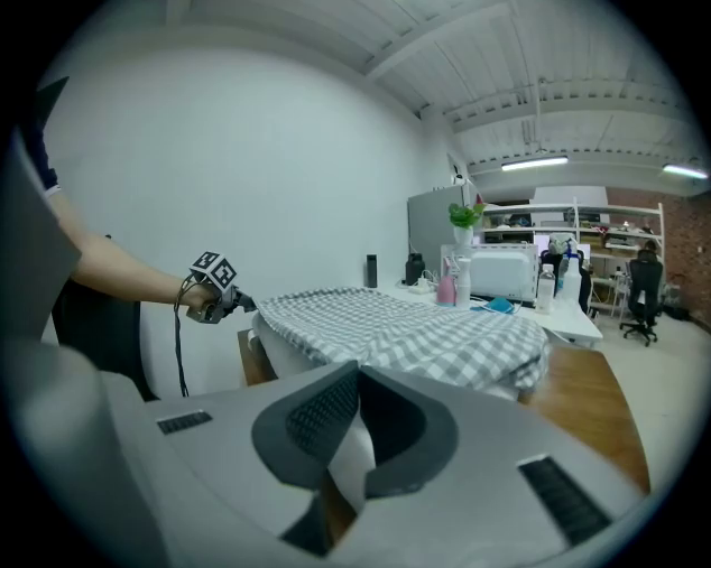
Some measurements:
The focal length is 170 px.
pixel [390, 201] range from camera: 128.3 cm
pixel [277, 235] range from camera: 79.7 cm
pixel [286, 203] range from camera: 80.0 cm
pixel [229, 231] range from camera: 64.9 cm
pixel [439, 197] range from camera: 116.9 cm
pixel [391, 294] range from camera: 95.6 cm
